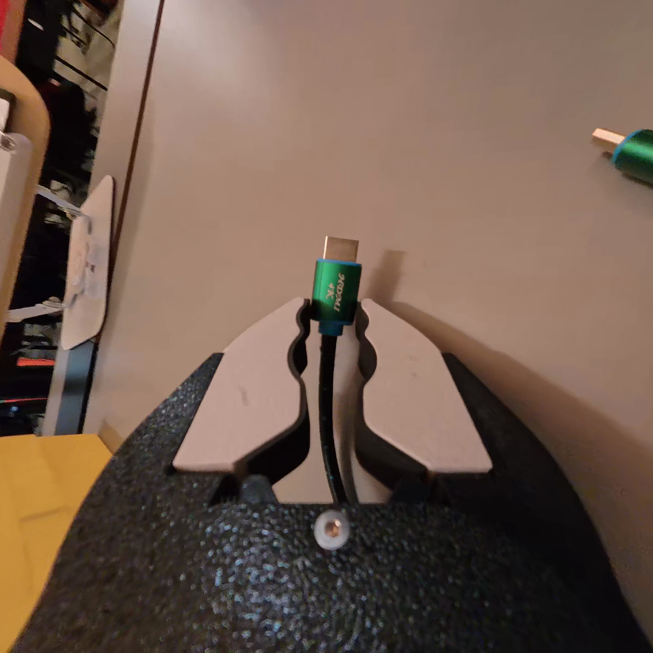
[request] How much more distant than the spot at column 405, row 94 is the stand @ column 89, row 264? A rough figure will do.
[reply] Roughly 26cm
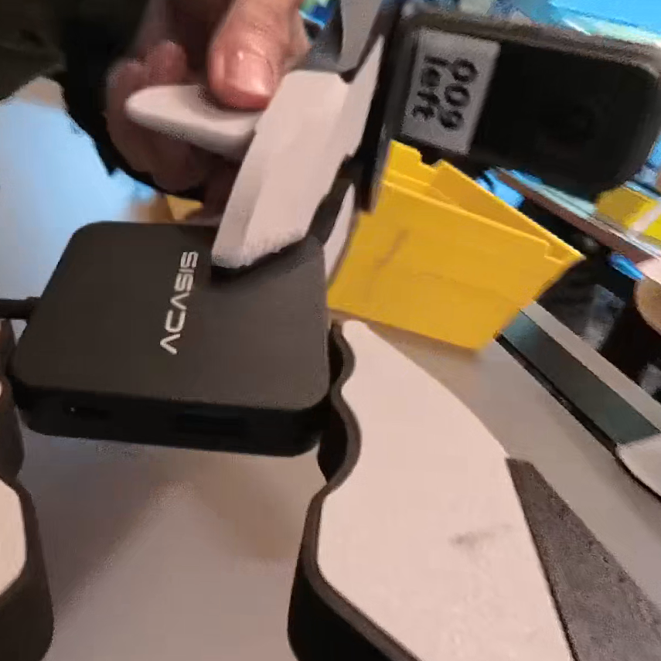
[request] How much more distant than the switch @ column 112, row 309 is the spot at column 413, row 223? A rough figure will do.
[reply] Roughly 33cm
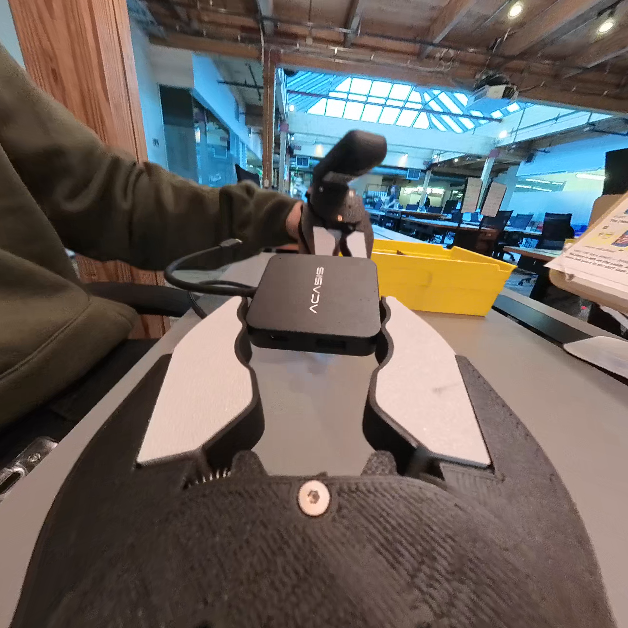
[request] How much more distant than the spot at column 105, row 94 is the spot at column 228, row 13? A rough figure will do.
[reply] Roughly 306cm
